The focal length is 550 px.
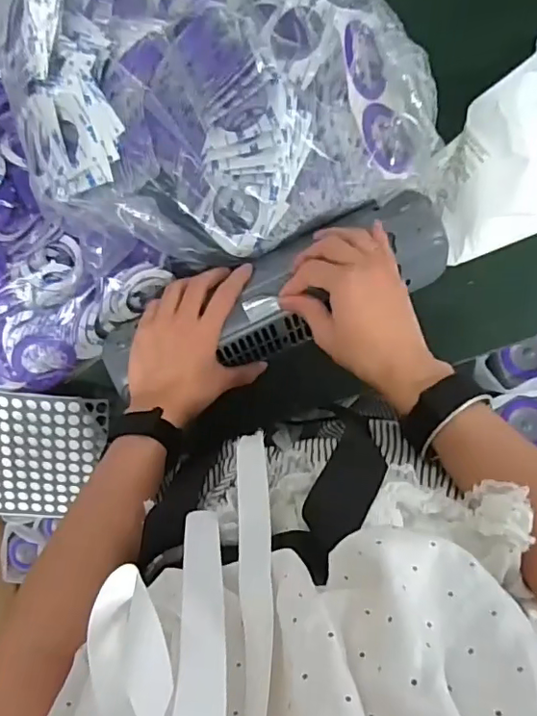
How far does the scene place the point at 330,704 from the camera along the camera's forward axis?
173mm

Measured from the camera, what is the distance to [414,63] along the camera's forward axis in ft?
1.55

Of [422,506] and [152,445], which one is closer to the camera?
[422,506]

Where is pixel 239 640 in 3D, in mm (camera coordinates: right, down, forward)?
(-14, 130, 238)

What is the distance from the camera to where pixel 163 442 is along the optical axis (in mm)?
412

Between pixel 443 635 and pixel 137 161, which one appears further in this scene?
pixel 137 161

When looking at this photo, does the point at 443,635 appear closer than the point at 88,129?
Yes

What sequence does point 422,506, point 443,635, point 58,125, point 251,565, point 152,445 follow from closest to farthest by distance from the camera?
1. point 443,635
2. point 251,565
3. point 422,506
4. point 152,445
5. point 58,125

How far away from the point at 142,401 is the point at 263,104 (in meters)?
0.26

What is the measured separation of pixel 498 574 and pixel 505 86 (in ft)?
1.26

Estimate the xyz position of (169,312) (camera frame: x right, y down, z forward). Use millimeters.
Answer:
(-85, -36, 468)

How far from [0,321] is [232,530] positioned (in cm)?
33.4

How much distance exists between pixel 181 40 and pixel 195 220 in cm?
13.7

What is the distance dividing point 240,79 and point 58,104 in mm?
146

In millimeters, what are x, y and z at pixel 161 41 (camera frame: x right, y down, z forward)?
(-89, -249, 471)

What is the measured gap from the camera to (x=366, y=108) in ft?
1.62

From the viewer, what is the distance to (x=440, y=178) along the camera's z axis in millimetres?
540

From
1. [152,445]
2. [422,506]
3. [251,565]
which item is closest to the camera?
[251,565]

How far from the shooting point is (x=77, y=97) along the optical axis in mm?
437

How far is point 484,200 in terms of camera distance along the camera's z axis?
50.9cm

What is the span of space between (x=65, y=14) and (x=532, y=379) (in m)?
0.58

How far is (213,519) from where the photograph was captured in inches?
12.14

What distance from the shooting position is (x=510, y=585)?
31.2 centimetres
